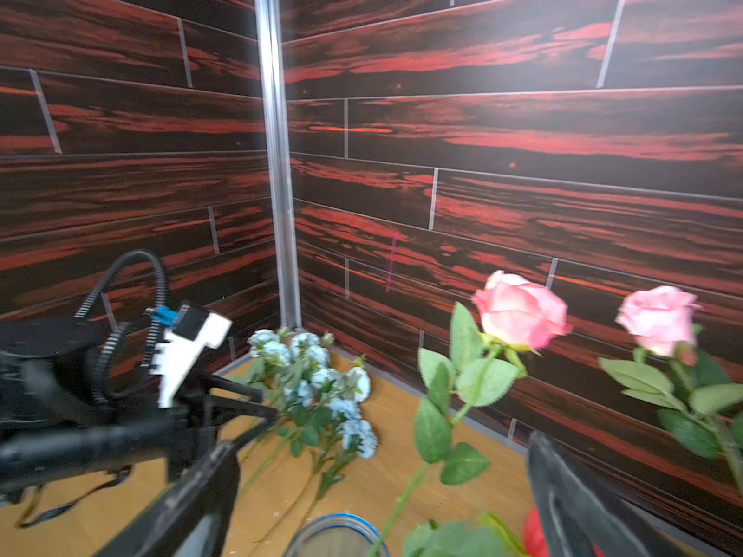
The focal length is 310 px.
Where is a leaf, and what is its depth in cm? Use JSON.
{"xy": [466, 465], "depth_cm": 25.2}
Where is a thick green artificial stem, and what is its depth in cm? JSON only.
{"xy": [726, 439], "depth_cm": 29.1}
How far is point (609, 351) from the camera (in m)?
0.503
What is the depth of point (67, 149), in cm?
52.4
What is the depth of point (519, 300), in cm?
24.9
